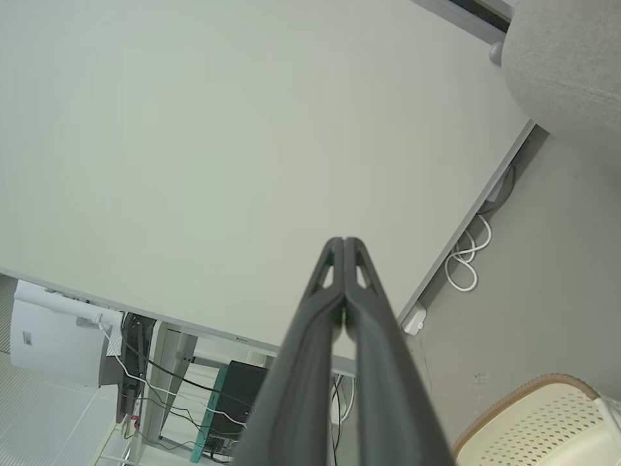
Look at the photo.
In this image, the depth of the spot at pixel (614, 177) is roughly 49.1 cm.
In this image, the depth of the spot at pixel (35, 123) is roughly 71.7 cm.
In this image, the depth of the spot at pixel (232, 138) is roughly 71.0 cm.
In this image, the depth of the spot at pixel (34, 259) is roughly 90.2 cm.
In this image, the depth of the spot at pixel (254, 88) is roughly 65.6 cm.
